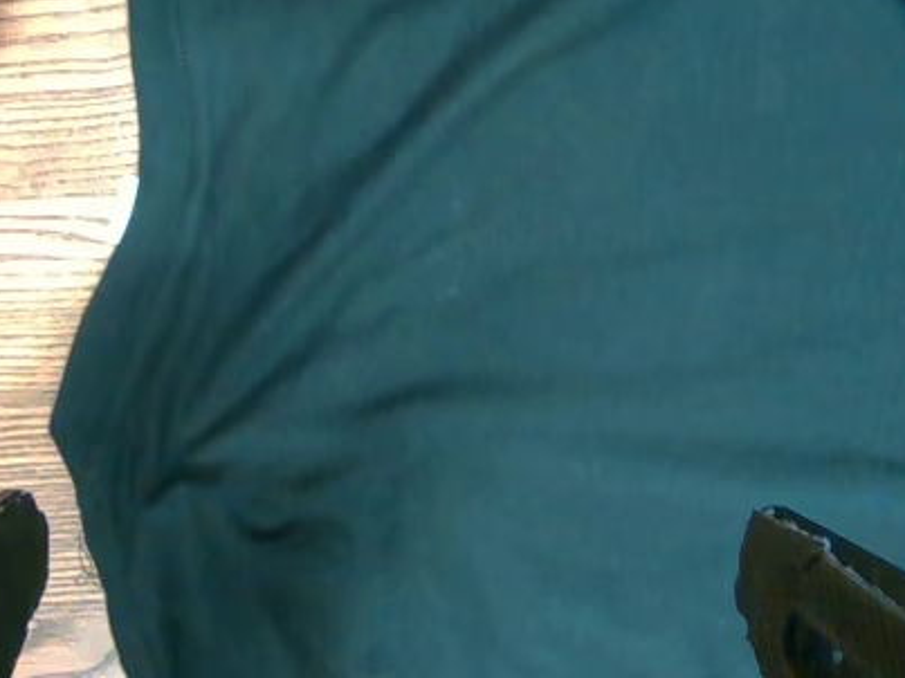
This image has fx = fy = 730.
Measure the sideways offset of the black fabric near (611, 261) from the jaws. 8.5 cm right
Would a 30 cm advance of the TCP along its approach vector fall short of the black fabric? No
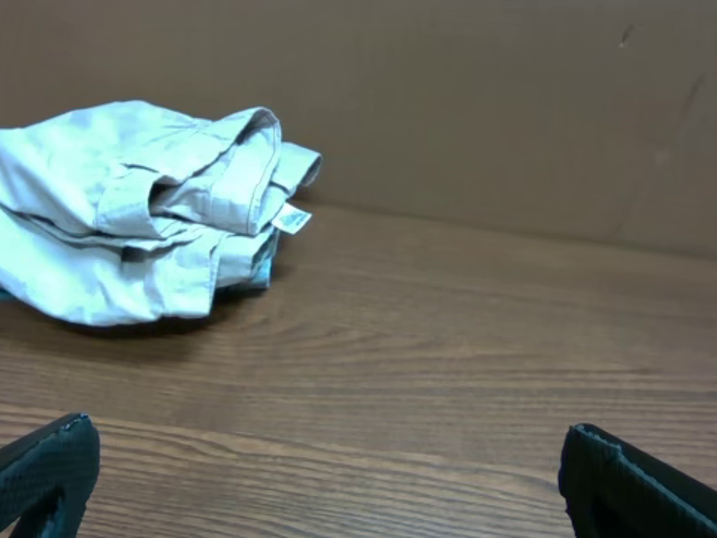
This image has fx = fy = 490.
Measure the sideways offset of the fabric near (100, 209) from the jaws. 15.9 cm left
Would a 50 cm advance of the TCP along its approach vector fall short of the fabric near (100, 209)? No
